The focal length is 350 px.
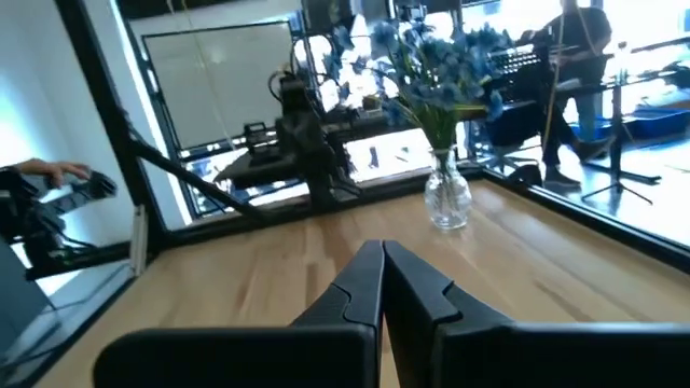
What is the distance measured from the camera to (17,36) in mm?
2525

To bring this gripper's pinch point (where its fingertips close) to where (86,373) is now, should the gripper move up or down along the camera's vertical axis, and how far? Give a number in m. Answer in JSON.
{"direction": "down", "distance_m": 0.188}

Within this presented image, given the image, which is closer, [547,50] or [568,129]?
[547,50]

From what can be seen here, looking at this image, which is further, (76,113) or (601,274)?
(76,113)

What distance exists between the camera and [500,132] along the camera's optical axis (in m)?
2.83

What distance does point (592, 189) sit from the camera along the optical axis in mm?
2795

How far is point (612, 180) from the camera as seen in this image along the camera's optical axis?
277.2 centimetres

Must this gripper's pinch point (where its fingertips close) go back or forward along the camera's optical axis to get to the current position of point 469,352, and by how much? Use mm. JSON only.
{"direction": "back", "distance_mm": 65}

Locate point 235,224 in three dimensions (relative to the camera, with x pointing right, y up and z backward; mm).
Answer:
(-260, -65, -773)

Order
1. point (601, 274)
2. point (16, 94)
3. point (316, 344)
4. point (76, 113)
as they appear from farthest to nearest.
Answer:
point (76, 113)
point (16, 94)
point (601, 274)
point (316, 344)

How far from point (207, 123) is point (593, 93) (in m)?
3.23

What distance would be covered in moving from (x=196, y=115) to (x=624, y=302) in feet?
11.06

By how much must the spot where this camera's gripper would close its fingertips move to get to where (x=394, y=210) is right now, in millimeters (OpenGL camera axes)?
(73, -12, -601)

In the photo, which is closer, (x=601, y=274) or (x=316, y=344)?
(x=316, y=344)

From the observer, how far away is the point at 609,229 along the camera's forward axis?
46.3 cm

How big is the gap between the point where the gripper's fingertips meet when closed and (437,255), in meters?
0.42

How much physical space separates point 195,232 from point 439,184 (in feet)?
1.75

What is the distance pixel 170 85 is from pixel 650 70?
169.31 inches

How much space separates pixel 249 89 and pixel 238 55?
302 mm

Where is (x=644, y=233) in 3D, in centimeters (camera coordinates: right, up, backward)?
(36.1, -4.7, -42.9)

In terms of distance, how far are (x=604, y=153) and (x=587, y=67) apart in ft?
2.43

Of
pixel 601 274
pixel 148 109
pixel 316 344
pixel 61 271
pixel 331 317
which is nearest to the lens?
pixel 316 344

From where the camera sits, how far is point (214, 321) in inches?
17.81

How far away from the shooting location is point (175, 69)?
3041 mm

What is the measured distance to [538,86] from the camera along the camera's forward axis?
260.7 centimetres

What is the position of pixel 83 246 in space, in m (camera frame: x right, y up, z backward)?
(-0.603, -0.114, -0.774)

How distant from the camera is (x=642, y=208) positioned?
2.36m
